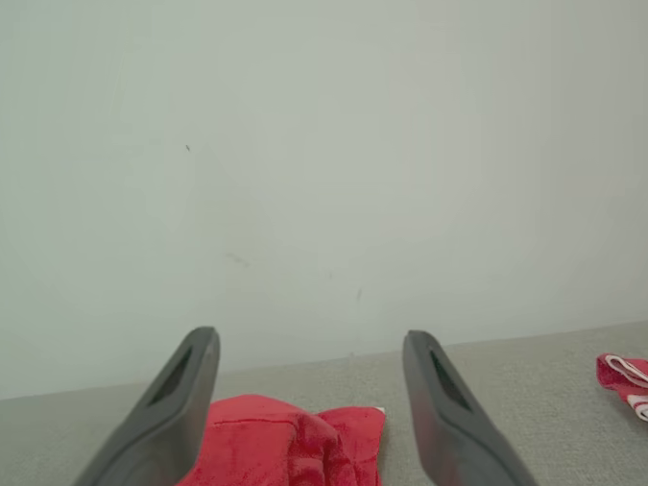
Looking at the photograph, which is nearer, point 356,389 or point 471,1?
point 356,389

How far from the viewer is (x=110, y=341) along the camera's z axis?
749mm

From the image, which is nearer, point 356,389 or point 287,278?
point 356,389

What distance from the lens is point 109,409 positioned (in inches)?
18.37

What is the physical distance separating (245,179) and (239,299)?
0.564 ft

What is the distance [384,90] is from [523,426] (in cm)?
42.4

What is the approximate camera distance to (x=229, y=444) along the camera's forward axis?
0.21 metres

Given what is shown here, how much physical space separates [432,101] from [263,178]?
22.9cm

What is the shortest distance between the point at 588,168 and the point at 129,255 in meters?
0.62

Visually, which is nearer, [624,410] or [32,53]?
[624,410]

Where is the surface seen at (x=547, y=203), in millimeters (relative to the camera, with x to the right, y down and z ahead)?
(268, -47, 584)

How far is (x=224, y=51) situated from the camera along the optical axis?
620 millimetres

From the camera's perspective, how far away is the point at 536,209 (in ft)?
1.93

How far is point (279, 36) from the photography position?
604 millimetres

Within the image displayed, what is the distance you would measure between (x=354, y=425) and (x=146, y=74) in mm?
541

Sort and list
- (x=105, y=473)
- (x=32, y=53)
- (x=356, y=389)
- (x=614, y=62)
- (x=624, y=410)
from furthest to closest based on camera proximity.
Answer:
(x=32, y=53) > (x=614, y=62) > (x=356, y=389) > (x=624, y=410) > (x=105, y=473)

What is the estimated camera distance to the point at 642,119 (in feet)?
1.79

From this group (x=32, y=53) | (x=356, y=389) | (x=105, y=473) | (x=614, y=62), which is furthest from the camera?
(x=32, y=53)

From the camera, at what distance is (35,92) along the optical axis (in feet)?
2.23

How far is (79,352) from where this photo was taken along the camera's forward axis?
767 mm

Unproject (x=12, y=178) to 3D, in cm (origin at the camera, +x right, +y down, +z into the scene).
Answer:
(-46.4, -9.6, 71.3)

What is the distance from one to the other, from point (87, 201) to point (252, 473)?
61.0 centimetres

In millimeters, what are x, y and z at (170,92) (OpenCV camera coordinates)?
(-200, -193, 643)
